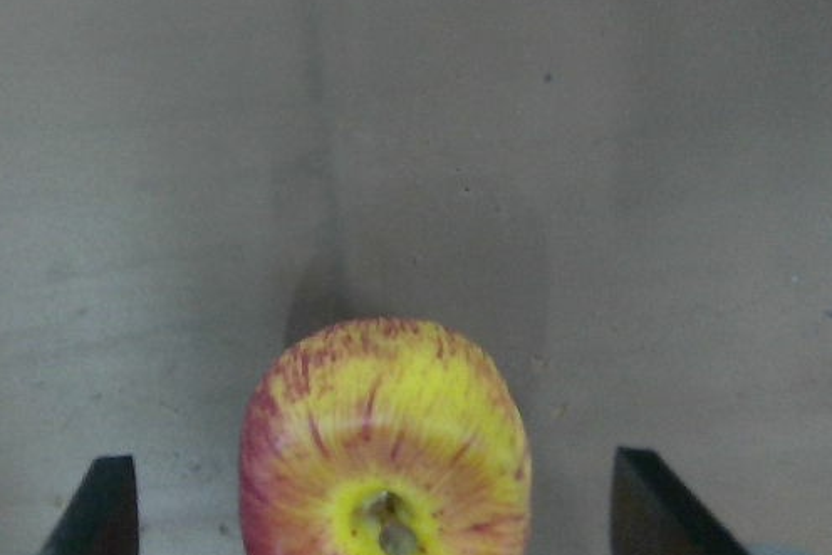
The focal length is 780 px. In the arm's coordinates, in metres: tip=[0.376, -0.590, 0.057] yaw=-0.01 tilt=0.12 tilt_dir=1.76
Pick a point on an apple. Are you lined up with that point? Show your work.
Apple: pixel (384, 472)
Where the gripper would land: (369, 471)
Error right in the image ≈ 0.003 m
Error up in the image ≈ 0.003 m
Image right, in the arm's axes = (cos(yaw), sin(yaw)) = (cos(-0.01), sin(-0.01)) = (1.000, -0.010)
Image up, in the arm's axes = (-sin(yaw), cos(yaw)) = (0.010, 1.000)
Move = error right × image right + error up × image up = 0.003 × (1.000, -0.010) + 0.003 × (0.010, 1.000) = (0.003, 0.003) m
Target = tip + move = (0.376, -0.590) + (0.003, 0.003) = (0.379, -0.587) m
Distance to move = √(0.003² + 0.003²) = 0.004 m
Lined up (within 0.02 m)? 0.004 < 0.02, so yes
